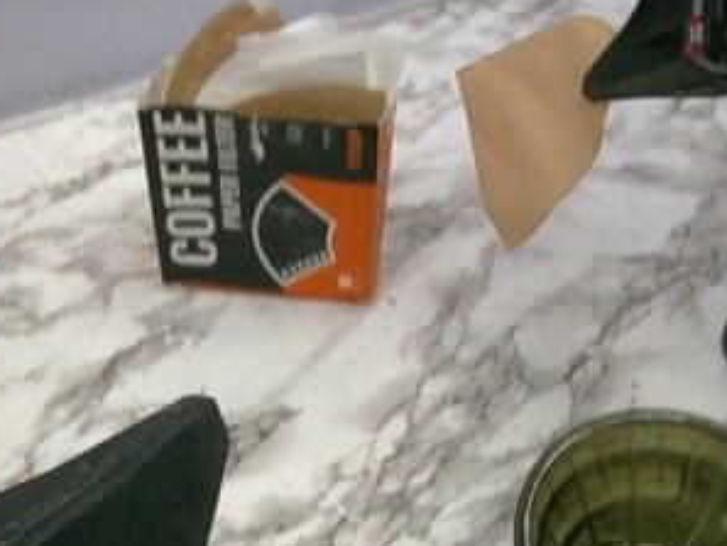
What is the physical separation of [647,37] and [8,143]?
47.4cm

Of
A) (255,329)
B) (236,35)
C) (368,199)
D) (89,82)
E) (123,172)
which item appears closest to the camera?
(236,35)

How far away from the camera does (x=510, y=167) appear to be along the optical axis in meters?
0.521

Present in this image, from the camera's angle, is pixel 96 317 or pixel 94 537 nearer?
pixel 94 537

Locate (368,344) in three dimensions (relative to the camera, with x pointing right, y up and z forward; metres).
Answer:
(0.004, -0.045, 0.610)

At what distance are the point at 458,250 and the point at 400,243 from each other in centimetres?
4.1

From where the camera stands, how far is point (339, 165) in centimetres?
56.4

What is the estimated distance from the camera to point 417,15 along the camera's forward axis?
89.3cm

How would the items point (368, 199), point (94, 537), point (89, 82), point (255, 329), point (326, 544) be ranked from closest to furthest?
point (94, 537)
point (326, 544)
point (368, 199)
point (255, 329)
point (89, 82)

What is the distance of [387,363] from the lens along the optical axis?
23.58 inches

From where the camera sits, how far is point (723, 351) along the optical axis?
2.002 ft

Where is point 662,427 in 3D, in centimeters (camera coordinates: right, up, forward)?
(10.1, -5.2, 31.3)

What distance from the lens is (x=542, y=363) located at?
60.2 cm

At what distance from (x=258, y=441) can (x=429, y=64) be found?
1.347 ft

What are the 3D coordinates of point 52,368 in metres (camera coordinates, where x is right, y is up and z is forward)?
(-0.177, -0.056, 0.589)

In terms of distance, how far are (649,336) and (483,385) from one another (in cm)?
12.4

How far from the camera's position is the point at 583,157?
1.684ft

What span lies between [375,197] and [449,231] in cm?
12.4

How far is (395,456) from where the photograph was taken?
1.803 feet

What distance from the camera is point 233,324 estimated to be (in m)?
0.617

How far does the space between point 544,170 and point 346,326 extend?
6.87 inches

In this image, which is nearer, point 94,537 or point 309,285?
point 94,537

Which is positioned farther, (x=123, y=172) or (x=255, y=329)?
(x=123, y=172)
